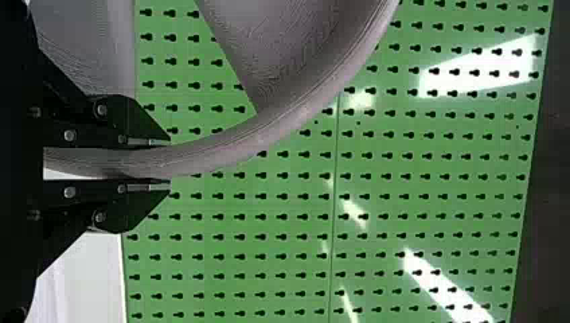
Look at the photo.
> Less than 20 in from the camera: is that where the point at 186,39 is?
no
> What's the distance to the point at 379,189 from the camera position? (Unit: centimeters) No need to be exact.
Depth: 73 cm.
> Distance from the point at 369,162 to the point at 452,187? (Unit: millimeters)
They're about 233 mm apart.
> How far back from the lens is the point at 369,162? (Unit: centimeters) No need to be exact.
About 72 cm from the camera.
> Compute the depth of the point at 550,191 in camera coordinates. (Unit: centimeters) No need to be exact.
Roughly 105 cm from the viewpoint.
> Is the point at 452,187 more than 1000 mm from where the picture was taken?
no
